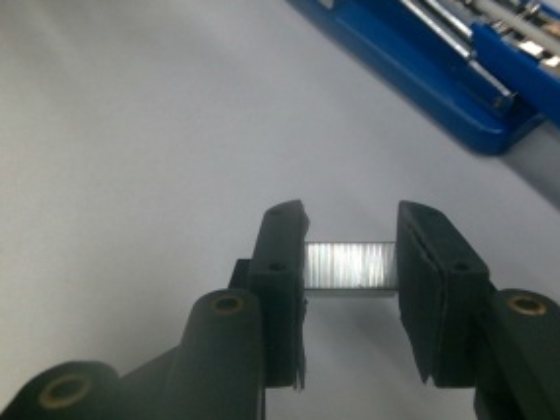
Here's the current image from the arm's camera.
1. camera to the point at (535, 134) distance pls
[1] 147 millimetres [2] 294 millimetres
[1] 147 millimetres
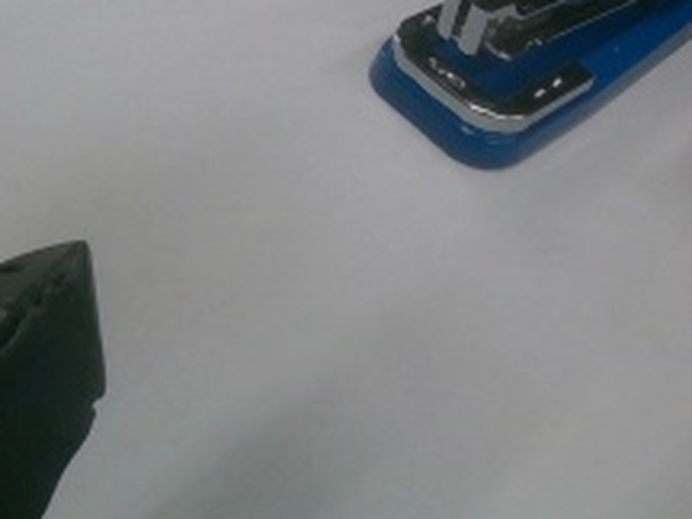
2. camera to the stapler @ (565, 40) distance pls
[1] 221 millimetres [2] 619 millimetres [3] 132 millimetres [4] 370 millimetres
[1] 221 millimetres
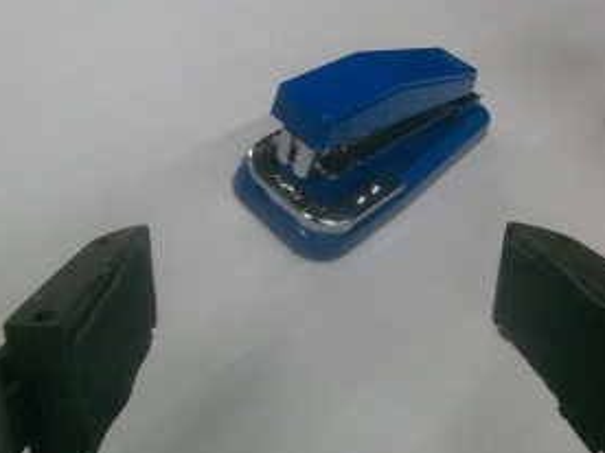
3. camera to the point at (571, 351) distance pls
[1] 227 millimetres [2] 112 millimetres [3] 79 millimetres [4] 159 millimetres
[3] 79 millimetres
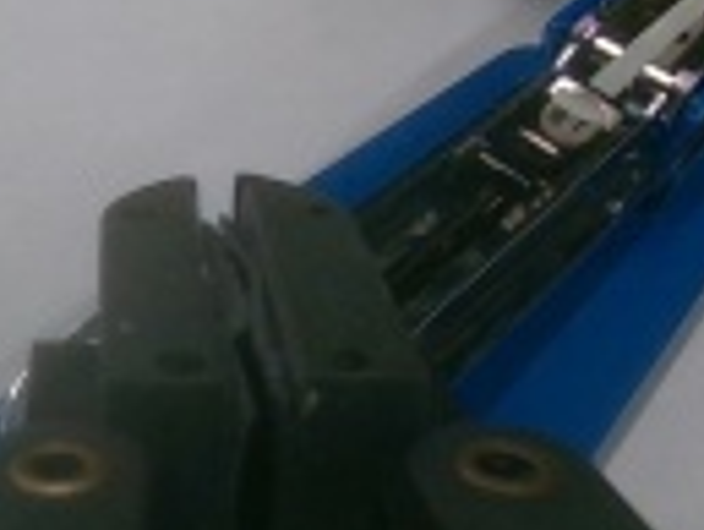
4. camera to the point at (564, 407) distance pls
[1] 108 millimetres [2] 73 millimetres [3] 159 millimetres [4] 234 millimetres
[3] 159 millimetres
